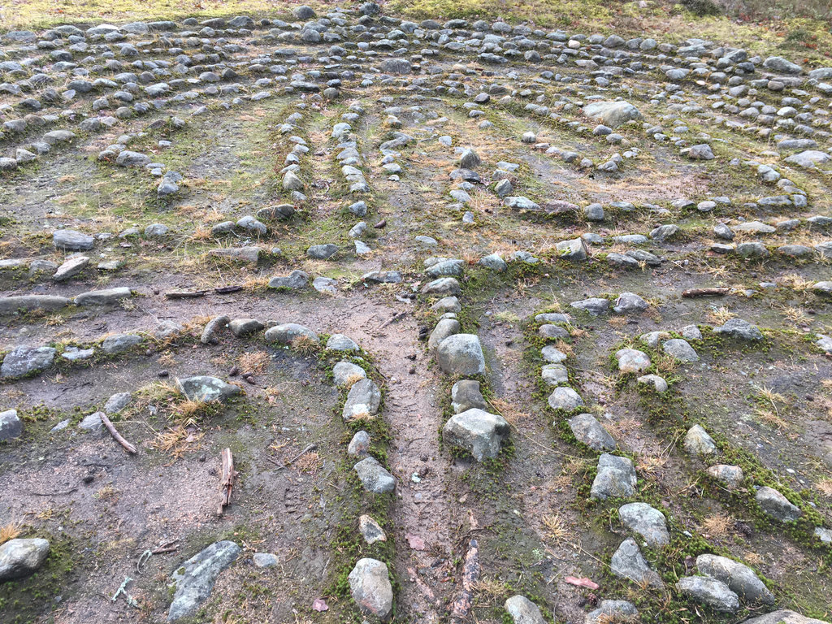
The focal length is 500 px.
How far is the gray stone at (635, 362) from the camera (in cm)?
482.8
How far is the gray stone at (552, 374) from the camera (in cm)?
470.7
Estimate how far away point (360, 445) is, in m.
3.938
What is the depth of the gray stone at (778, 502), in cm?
350.4
